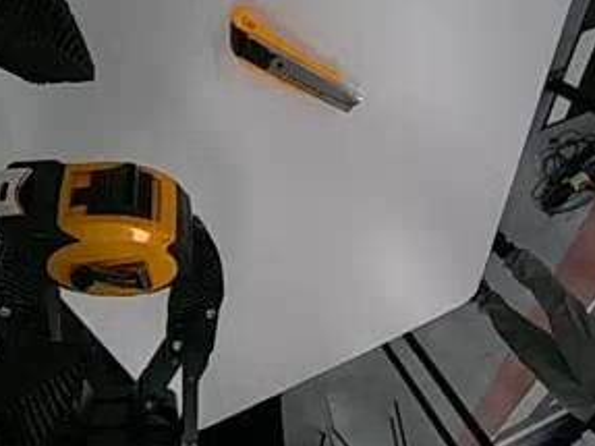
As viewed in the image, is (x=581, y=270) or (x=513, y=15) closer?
(x=513, y=15)

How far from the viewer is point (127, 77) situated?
325 mm

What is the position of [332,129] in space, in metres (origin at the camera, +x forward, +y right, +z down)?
(0.454, 0.034, -0.094)

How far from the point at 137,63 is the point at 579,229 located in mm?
3182

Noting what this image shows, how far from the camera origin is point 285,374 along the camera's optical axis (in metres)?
0.77

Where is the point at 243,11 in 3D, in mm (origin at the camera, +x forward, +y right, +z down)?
(319, -39, -154)

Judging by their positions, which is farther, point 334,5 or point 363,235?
point 363,235

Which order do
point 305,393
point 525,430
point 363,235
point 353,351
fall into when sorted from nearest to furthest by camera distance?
point 363,235 < point 353,351 < point 305,393 < point 525,430

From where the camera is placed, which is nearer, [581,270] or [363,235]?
[363,235]

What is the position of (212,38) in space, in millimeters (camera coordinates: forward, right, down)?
(335, -65, -141)

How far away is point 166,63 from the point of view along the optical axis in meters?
0.33

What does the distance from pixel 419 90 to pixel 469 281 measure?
0.48 m

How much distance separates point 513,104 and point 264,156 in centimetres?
32.0

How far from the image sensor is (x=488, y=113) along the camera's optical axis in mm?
544

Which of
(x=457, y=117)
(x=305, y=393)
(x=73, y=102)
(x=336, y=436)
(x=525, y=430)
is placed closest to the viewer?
(x=73, y=102)

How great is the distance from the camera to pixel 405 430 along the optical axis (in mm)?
3953

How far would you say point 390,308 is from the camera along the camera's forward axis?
778mm

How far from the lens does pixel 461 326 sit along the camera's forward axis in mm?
3212

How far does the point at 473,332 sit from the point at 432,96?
3272 mm

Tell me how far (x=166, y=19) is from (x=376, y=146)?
0.27 m

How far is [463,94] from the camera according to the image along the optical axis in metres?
0.50

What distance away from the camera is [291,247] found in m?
0.55

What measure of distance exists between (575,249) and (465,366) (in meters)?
1.34
